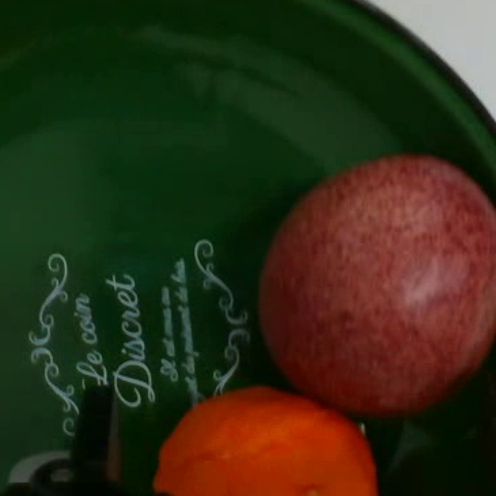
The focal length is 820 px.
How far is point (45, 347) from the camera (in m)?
0.242
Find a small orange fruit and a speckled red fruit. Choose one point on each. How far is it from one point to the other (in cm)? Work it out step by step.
Small orange fruit: pixel (265, 461), depth ≈ 17.8 cm
Speckled red fruit: pixel (389, 261), depth ≈ 17.9 cm
Difference across the image ≈ 5.1 cm
Depth difference = 17.9 - 17.8 = 0.1 cm
Total distance = sqrt(difference across the image^2 + depth difference^2) = sqrt(5.1^2 + 0.1^2) = 5.1 cm
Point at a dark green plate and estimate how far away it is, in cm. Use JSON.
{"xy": [21, 205], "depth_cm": 24.4}
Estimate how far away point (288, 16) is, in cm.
21.6
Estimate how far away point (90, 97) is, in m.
0.241
